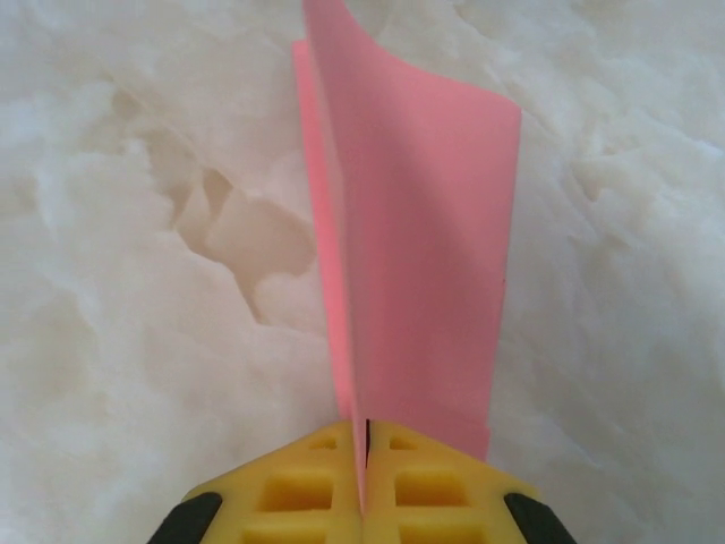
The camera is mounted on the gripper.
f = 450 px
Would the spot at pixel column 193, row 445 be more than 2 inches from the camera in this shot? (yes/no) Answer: Yes
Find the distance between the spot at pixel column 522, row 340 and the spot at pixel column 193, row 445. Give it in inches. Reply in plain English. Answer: About 3.5 inches apart.
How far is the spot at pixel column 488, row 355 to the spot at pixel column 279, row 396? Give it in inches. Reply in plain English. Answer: Around 2.2 inches, point to point.
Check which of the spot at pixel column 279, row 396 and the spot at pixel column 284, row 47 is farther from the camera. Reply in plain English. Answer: The spot at pixel column 284, row 47 is further.
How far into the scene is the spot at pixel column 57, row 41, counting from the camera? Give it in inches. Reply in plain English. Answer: 5.1 inches or so.
